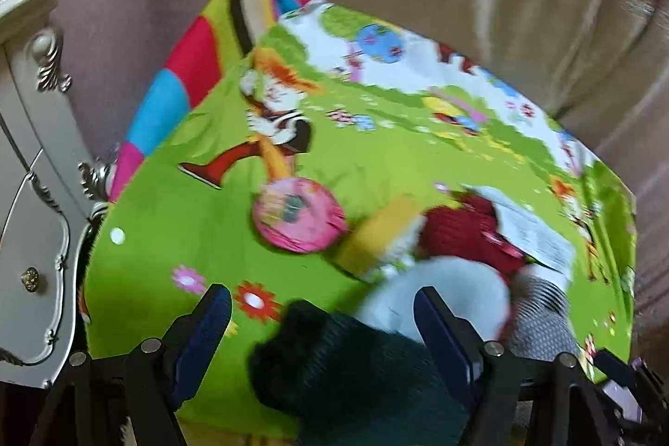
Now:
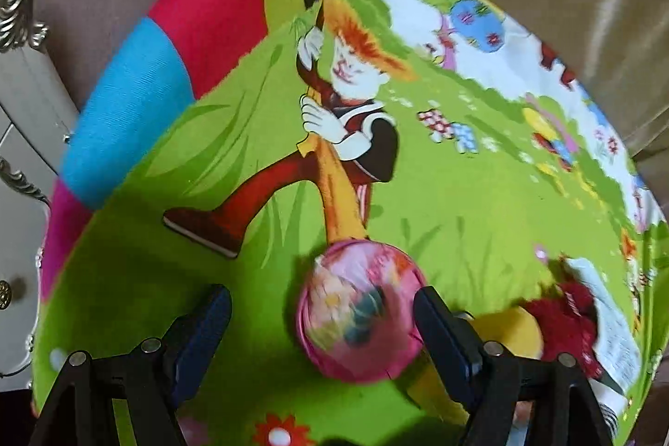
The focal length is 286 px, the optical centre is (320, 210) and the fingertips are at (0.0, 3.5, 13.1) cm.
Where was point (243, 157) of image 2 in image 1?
[218, 140]
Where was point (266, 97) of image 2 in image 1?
[226, 111]
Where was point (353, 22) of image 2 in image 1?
[277, 62]
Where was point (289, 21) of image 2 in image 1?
[233, 67]
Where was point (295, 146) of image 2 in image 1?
[246, 138]
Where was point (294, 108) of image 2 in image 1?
[242, 118]
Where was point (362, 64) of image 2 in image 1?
[286, 89]
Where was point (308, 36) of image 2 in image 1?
[246, 75]
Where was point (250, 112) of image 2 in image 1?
[219, 118]
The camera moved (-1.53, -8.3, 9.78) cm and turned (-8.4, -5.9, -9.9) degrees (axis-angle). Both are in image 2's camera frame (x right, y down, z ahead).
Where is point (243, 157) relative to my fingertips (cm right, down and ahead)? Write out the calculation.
Match in image 1: (218, 140)
Lens distortion: too large to triangulate
Depth: about 13.7 cm
Right of the camera: about -3.8 cm
Down from the camera: about -2.7 cm
Offset = (right, down, depth) - fingertips = (-3.8, -2.7, 13.7) - (0.0, 3.5, 13.1) = (-3.8, -6.2, 0.6) cm
Between the fingers? no
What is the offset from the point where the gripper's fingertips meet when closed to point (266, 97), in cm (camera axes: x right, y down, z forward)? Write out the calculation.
Match in image 1: (226, 111)
Lens distortion: too large to triangulate
Depth: about 14.5 cm
Right of the camera: about -3.0 cm
Down from the camera: about -6.1 cm
Offset = (right, down, depth) - fingertips = (-3.0, -6.1, 14.5) - (0.0, 3.5, 13.1) = (-3.0, -9.6, 1.4) cm
Between the fingers? no
